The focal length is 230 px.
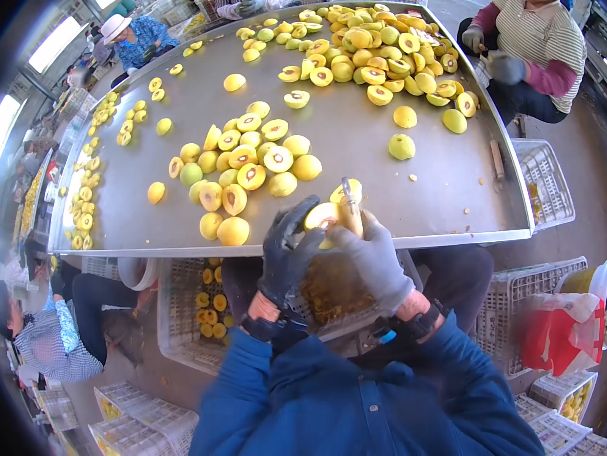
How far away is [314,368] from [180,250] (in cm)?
38.0

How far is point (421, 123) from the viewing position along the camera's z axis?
1.635 ft

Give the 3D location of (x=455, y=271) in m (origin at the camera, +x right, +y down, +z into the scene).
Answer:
(0.283, 0.080, 0.367)

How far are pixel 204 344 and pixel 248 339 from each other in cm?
69.7

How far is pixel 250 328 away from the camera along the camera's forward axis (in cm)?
31.5

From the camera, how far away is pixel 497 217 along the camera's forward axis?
0.404 meters

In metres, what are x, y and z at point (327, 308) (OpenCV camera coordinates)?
(0.081, 0.278, 0.776)

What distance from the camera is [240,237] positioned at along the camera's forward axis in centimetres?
50.5

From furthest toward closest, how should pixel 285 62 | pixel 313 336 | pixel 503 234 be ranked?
pixel 285 62 → pixel 313 336 → pixel 503 234

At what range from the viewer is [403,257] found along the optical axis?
1.785 feet

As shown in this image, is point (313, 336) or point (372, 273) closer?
point (372, 273)

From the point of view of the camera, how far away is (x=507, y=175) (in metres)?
0.401

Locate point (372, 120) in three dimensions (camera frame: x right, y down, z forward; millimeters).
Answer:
(171, -279, 536)

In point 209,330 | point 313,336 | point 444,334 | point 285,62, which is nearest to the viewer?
point 444,334

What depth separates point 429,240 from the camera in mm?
382

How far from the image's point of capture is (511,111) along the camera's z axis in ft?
1.534

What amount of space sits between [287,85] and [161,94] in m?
0.579

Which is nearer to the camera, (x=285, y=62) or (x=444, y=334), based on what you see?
(x=444, y=334)

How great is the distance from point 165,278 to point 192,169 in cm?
41.6

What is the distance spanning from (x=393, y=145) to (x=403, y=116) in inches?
3.62

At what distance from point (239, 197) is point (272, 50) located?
636mm

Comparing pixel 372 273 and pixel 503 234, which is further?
pixel 503 234

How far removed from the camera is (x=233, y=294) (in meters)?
0.493
